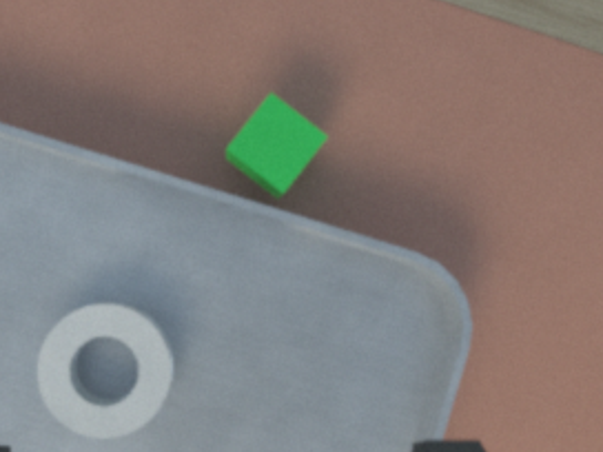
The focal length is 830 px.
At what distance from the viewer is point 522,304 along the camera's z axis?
41.7 cm

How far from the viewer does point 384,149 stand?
414mm

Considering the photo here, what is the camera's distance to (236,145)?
1.229 ft

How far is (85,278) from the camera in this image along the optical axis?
1.292ft

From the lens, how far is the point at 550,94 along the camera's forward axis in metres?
0.42
